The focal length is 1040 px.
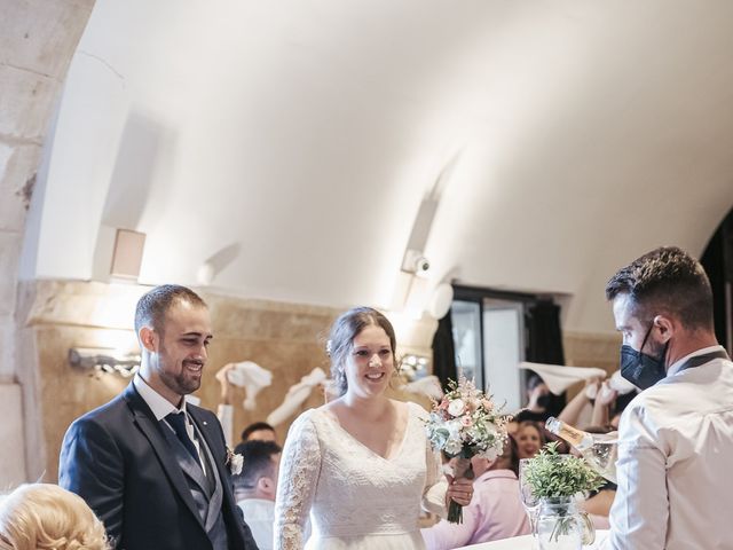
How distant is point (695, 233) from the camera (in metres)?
10.1

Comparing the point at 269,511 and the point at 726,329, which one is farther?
the point at 726,329

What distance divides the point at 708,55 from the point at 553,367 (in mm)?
2677

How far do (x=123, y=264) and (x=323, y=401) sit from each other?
1931 millimetres

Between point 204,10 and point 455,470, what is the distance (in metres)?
2.88

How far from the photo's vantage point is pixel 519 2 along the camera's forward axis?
6.36 metres

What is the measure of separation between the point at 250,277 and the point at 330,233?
2.23 ft

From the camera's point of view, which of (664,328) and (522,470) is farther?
(522,470)

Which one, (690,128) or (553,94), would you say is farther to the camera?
(690,128)

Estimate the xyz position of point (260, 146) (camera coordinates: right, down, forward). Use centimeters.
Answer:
(-62, -75, 609)

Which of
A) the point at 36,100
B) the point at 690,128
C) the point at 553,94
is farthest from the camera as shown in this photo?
the point at 690,128

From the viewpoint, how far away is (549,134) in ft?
25.6

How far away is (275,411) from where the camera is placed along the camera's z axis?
6527mm

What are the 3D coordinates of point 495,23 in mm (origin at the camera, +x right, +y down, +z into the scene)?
(799, -1559, 6445)

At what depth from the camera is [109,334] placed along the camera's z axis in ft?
18.1

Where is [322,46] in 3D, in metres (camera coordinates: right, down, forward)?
(-0.25, -1.29, 5.88)

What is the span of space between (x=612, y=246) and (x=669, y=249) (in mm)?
6764

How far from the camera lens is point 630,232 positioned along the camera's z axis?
9.32m

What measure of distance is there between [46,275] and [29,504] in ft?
10.8

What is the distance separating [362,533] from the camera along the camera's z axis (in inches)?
137

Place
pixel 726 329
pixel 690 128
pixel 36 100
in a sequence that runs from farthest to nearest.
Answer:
1. pixel 726 329
2. pixel 690 128
3. pixel 36 100

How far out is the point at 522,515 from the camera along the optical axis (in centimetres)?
492

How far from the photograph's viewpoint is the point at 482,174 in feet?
25.0
